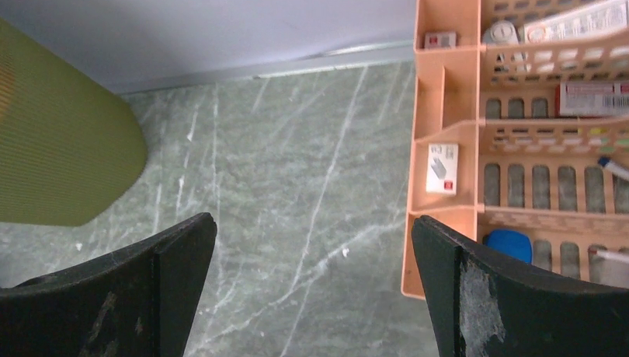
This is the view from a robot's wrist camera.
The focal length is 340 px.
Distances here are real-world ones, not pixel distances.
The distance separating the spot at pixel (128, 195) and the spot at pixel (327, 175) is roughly 33.0cm.
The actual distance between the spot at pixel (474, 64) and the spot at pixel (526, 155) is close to 11.6cm.
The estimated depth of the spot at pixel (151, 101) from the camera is 58.5cm.
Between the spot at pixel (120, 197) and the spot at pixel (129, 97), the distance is 18.5cm.
